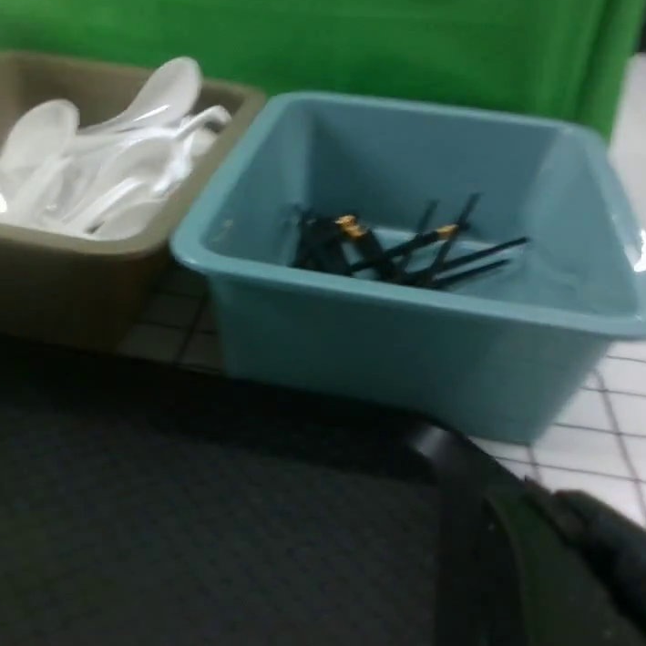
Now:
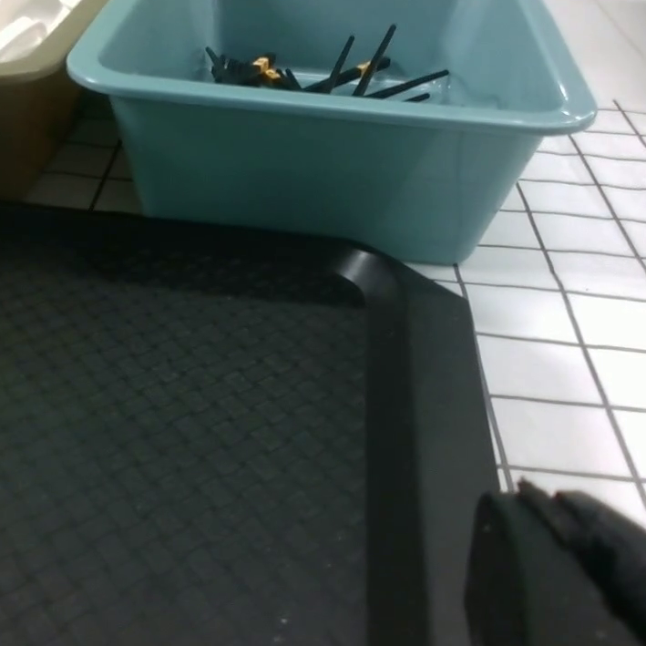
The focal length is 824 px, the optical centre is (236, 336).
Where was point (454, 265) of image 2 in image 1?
[527, 445]
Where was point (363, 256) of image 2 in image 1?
[437, 432]
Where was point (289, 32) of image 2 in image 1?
[373, 190]
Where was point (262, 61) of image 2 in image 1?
[347, 219]
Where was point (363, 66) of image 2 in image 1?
[445, 230]
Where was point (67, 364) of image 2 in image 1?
[146, 525]
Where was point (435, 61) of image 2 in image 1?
[516, 227]
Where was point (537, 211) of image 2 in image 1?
[612, 391]
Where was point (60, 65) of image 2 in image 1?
[165, 242]
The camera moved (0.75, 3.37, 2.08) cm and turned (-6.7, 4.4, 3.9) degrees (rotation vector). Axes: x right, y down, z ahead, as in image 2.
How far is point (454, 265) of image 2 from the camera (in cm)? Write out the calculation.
Same point in image 1: (527, 445)
Lens distortion: small
Without the rotation = (527, 445) rotated by (6.7, -4.4, -3.9) degrees = (459, 329)
Parallax in y = 329 − 265 = 64 px
Pixels from centre = 329 − 336 = -7 px
Depth = (focal length × move down − pixels from centre × move ahead) / parallax = (824 × 3.37 − (-7) × 2.08) / 64 = (2776.88 − (-14.56)) / 64 = 2791.44 / 64 = 43.6 cm
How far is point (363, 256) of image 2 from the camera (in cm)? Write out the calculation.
Same point in image 1: (437, 432)
Lens distortion: small
Without the rotation = (437, 432) rotated by (6.7, -4.4, -3.9) degrees = (373, 323)
Parallax in y = 323 − 256 = 67 px
Pixels from centre = 323 − 336 = -13 px
Depth = (focal length × move down − pixels from centre × move ahead) / parallax = (824 × 3.37 − (-13) × 2.08) / 67 = (2776.88 − (-27.04)) / 67 = 2803.92 / 67 = 41.8 cm
